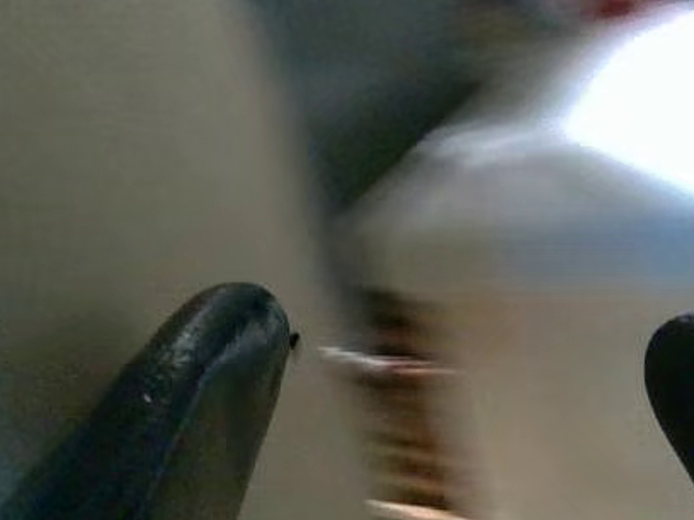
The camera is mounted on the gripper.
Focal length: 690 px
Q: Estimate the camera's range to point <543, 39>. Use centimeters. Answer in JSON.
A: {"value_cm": 79.5}
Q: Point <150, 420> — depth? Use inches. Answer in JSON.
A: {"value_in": 2.6}
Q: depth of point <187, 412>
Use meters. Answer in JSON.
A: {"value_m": 0.072}
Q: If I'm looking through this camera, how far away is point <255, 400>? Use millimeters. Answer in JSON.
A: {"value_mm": 88}
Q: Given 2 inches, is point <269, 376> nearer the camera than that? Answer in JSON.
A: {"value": false}
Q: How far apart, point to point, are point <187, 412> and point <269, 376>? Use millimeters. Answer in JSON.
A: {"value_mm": 18}
